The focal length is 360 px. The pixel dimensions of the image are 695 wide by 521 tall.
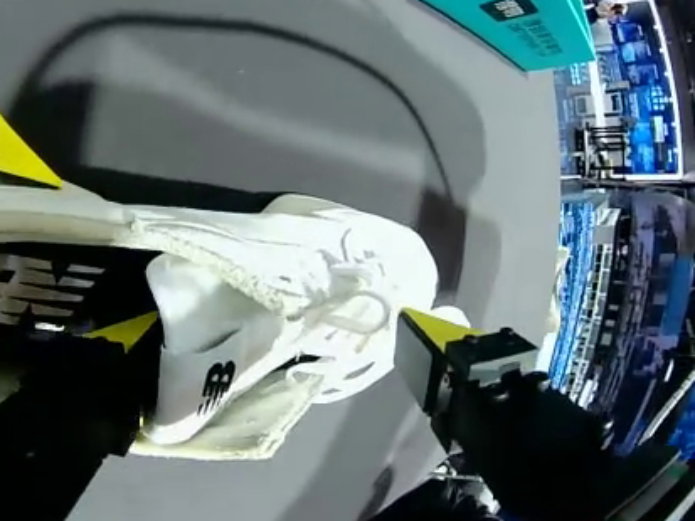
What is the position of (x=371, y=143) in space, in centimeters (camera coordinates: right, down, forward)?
(1.9, -8.6, 25.5)

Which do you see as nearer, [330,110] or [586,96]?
[330,110]

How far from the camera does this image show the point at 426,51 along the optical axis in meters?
0.293

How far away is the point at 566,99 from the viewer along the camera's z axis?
4.153 m

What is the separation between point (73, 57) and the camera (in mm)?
111

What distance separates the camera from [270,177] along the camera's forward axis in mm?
202

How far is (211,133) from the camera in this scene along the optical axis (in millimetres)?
171

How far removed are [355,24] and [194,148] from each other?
6.39 inches

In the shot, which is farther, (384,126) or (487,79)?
(487,79)

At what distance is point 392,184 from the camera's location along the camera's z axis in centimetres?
28.0

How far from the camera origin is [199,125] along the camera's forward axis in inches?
6.51

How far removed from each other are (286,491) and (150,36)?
0.353 metres

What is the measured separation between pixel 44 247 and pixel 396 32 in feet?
0.980

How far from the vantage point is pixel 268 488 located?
0.250 m

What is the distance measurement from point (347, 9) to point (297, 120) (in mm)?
107

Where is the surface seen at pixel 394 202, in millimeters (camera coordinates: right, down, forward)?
(38, -46, 284)

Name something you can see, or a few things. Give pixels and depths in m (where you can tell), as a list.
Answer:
- tongue (219, 380)
- insole (26, 289): 0.092 m

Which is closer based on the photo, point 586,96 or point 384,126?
point 384,126
